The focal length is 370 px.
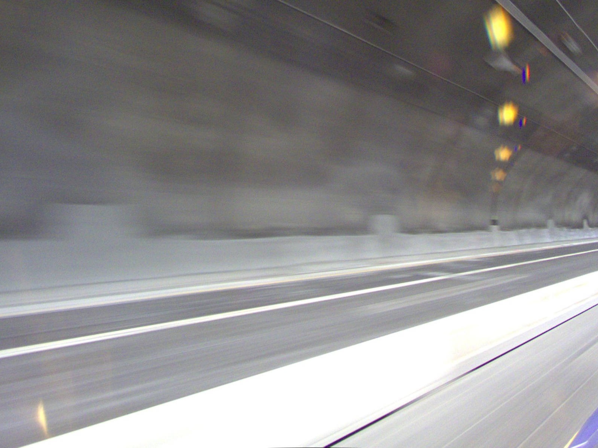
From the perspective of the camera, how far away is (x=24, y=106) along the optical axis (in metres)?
7.31

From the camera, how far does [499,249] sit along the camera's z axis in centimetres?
1798

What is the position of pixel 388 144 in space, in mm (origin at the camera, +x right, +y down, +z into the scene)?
(3284, -2801, 13457)

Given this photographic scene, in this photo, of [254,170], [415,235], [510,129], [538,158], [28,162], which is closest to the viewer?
[28,162]

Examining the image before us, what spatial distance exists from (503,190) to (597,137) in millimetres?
8146

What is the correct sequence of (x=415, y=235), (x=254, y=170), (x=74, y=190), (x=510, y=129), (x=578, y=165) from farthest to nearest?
(x=578, y=165) → (x=510, y=129) → (x=415, y=235) → (x=254, y=170) → (x=74, y=190)

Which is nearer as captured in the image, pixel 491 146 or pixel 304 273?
pixel 304 273

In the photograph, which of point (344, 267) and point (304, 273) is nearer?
point (304, 273)

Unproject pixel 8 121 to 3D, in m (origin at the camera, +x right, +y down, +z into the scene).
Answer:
(-5.47, -1.86, 7.24)

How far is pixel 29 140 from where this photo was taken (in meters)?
7.51

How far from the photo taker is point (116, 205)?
8.61m

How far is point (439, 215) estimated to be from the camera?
1687cm

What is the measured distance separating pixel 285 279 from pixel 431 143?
902 centimetres

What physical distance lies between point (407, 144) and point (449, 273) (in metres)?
5.58

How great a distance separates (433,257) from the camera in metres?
14.2

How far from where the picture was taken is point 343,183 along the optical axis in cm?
1292

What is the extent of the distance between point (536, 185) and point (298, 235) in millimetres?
19295

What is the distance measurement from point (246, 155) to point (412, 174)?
7.69 metres

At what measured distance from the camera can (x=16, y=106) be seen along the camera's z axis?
7.24 metres

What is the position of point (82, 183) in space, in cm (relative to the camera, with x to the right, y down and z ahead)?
(-464, -85, 816)

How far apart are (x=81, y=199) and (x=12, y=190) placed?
3.76ft

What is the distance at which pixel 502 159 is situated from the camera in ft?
61.7

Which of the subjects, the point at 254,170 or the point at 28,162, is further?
the point at 254,170
